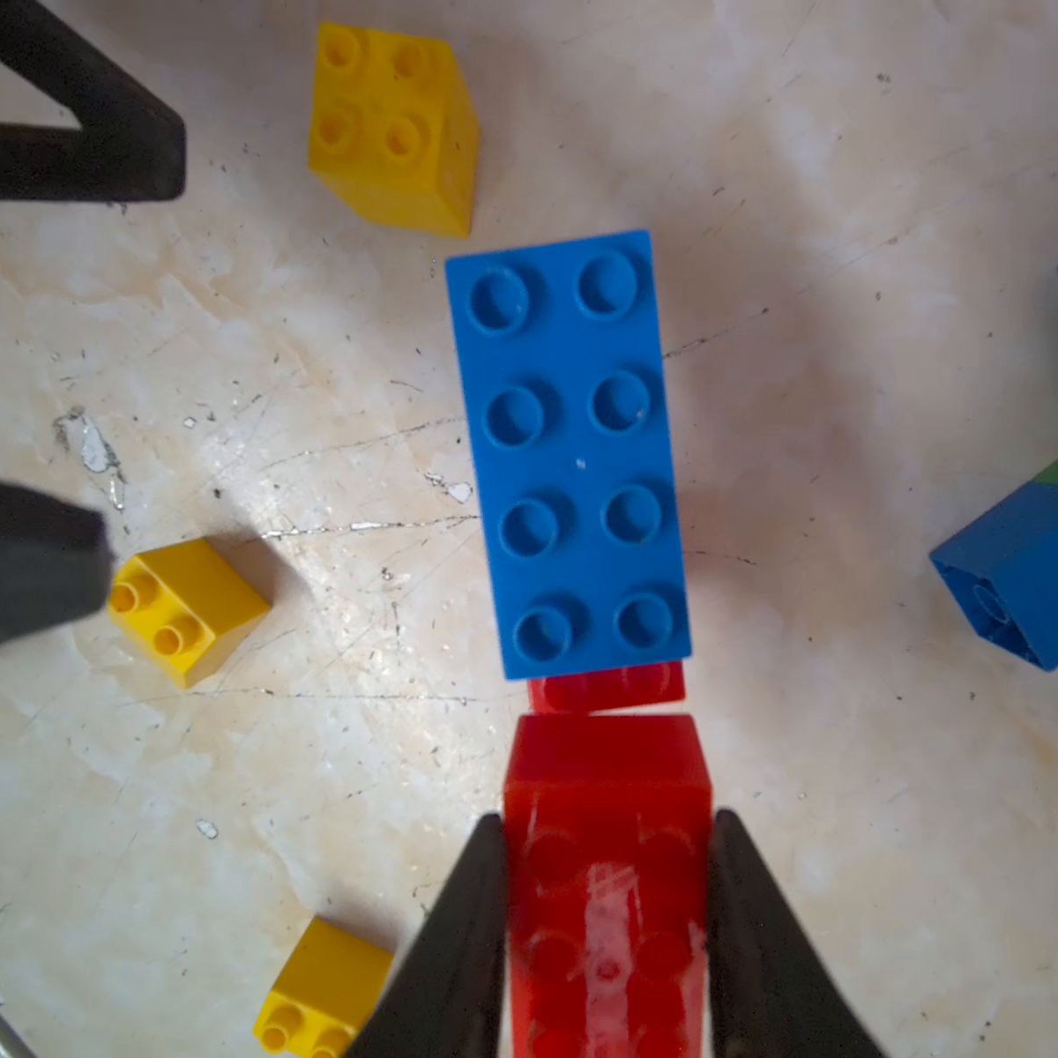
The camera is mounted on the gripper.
Judging by the image, how wide do you think the blue oblong lego brick seen at <557, 314> is? A rough figure will do.
3 cm

How far is the square yellow brick seen at <392, 145> from where the picture was taken?
[A] 14 cm
[B] 21 cm
[C] 30 cm
[A] 14 cm

Where along the depth axis is the blue oblong lego brick seen at <557, 314>, counting from the camera?
[A] 5 cm
[B] 9 cm
[C] 15 cm
[B] 9 cm

Between the square yellow brick seen at <392, 145> and the blue oblong lego brick seen at <557, 314>, what's the distance?
[A] 9 cm
[B] 5 cm
[A] 9 cm

